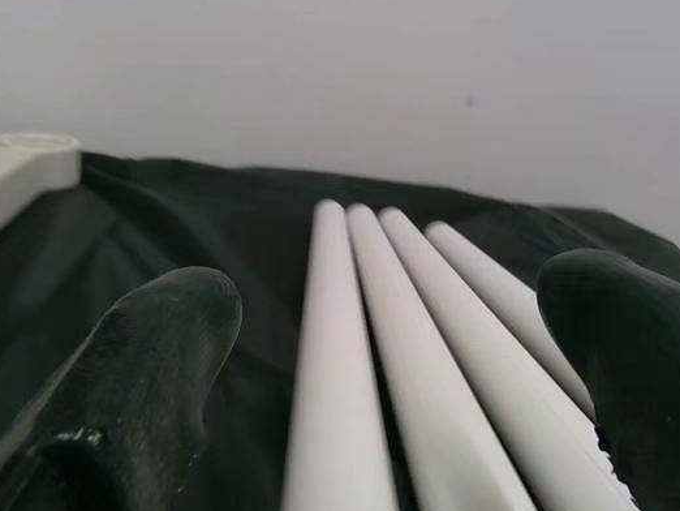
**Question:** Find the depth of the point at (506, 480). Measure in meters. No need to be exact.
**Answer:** 0.15 m.

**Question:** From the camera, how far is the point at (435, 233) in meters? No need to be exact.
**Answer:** 0.43 m.

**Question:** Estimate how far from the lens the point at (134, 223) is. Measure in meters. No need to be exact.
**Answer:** 0.38 m.

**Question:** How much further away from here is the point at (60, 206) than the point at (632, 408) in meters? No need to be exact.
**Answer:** 0.33 m.

